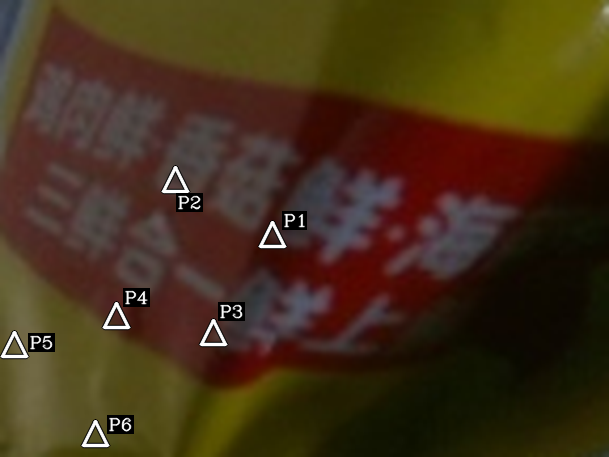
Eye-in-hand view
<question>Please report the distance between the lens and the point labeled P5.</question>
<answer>61 millimeters.</answer>
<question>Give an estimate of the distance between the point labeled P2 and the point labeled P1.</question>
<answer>7 millimeters.</answer>
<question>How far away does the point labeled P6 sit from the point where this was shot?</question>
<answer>58 millimeters.</answer>
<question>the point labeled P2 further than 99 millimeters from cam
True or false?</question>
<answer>False.</answer>
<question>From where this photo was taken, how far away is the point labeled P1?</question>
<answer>51 millimeters.</answer>
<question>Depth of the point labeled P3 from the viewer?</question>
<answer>53 millimeters.</answer>
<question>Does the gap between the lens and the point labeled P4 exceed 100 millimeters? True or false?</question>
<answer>False.</answer>
